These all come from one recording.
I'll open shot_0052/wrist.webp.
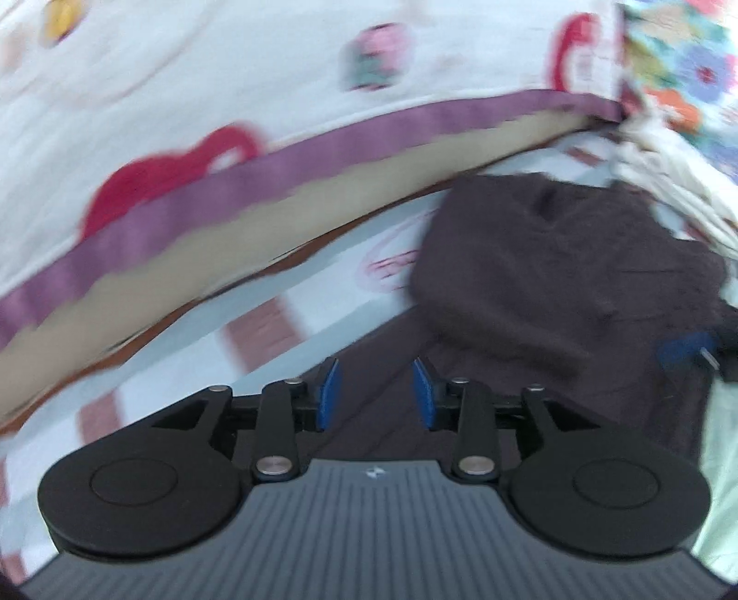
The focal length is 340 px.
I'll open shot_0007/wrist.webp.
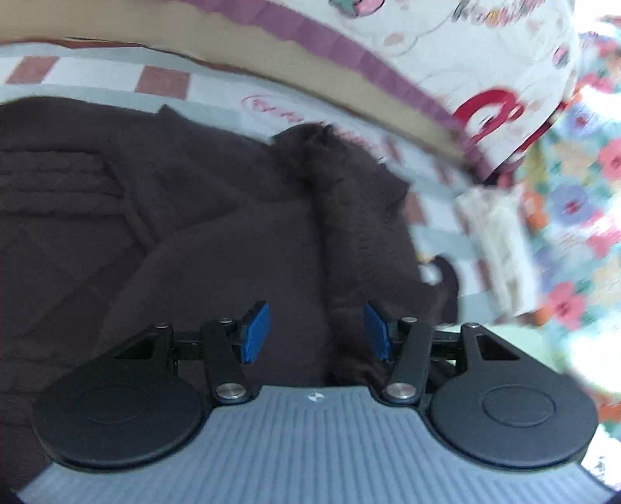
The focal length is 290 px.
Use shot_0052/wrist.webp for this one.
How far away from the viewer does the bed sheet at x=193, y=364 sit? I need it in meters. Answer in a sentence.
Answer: It's 0.273 m away.
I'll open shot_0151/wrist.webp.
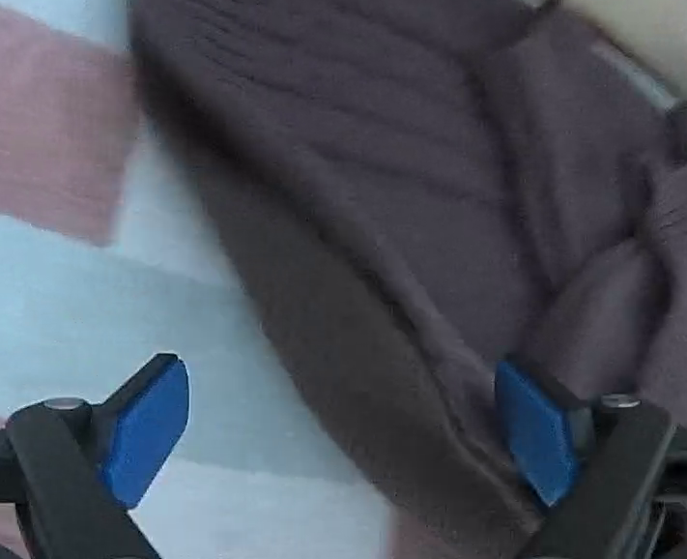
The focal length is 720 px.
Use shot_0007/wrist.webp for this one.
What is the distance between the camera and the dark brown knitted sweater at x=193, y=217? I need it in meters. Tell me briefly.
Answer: Maybe 0.226 m.
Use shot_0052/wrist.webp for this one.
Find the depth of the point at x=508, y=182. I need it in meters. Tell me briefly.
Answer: Maybe 0.375 m.
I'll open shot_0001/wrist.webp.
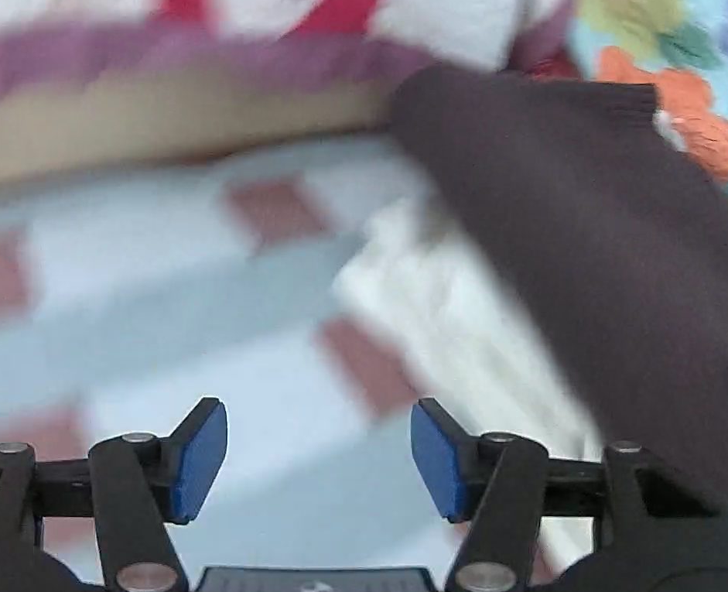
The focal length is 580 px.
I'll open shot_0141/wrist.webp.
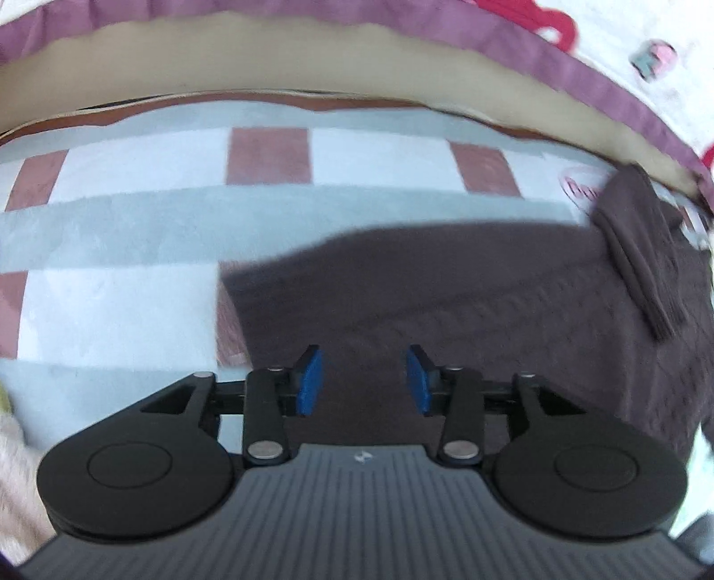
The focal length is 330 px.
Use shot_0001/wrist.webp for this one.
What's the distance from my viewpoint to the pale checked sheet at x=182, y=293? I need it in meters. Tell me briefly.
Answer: About 0.315 m from the camera.
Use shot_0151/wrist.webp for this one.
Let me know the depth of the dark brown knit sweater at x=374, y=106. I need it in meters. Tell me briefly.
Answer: Roughly 0.282 m from the viewpoint.
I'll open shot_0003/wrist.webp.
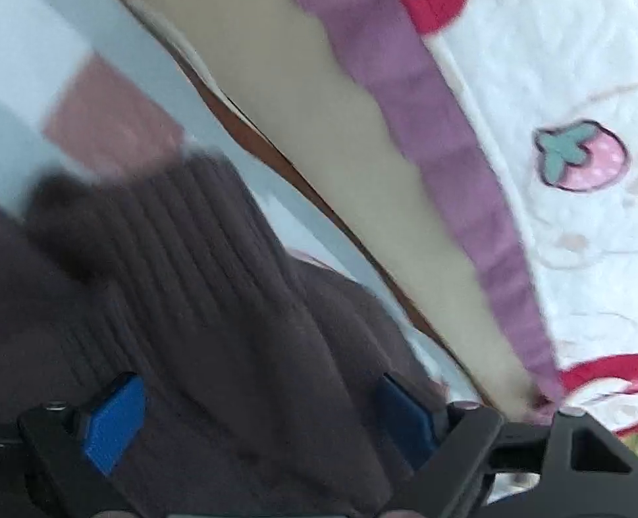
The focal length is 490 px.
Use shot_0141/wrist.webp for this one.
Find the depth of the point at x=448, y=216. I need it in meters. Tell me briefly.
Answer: Maybe 0.256 m.
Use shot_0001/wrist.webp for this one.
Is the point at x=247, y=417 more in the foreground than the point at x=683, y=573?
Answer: no
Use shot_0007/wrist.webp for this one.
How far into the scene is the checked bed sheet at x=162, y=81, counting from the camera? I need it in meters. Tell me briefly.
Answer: Close to 0.266 m.
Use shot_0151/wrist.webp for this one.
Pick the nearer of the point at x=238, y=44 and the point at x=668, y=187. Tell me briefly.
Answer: Should be the point at x=238, y=44.
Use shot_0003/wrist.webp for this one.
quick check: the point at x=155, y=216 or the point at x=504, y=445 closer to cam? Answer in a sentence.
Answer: It's the point at x=504, y=445.
